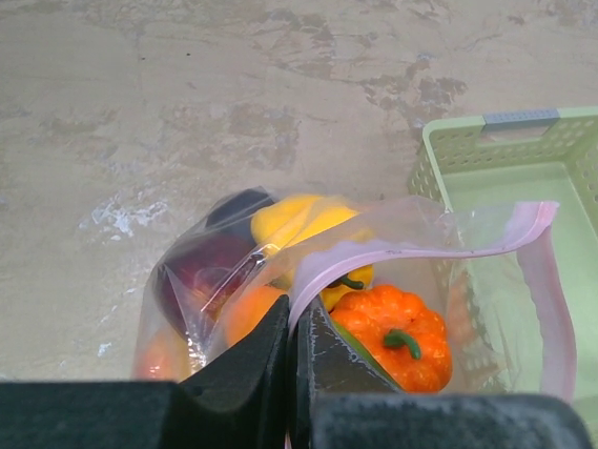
If I'm looking through this camera, how far away is the spot at (x=479, y=14)? Measure in cm. -> 57.8 cm
What's the range from the camera to the spot at (x=444, y=352)? Measure in cm. -> 25.1 cm
What's the z-distance of the spot at (x=501, y=6) from the camera? Measure in cm. -> 58.8 cm
Estimate the camera's range to the spot at (x=164, y=93). Measure in cm. -> 48.6 cm
What distance separates the spot at (x=226, y=366) from the camera? Measure in cm. -> 8.6 cm
From the camera, how far is the spot at (x=53, y=42)? Measure in cm. -> 50.0 cm
Tell me the distance between the camera and the spot at (x=22, y=278). Measure in cm. -> 39.7 cm
